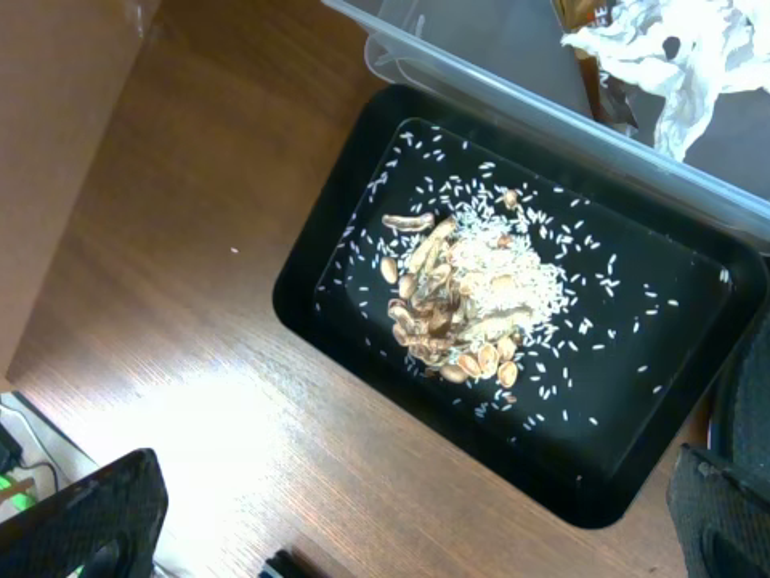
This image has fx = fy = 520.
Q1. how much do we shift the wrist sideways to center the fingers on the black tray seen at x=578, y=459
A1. right by 103 mm

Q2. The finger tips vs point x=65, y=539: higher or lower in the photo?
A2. higher

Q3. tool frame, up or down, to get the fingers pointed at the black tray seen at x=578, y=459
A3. down

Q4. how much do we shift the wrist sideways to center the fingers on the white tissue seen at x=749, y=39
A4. right by 178 mm

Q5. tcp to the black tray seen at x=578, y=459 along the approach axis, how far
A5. 188 mm

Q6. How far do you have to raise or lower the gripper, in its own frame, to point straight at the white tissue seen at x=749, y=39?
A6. up by 72 mm

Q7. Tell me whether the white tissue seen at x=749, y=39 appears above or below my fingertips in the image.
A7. above

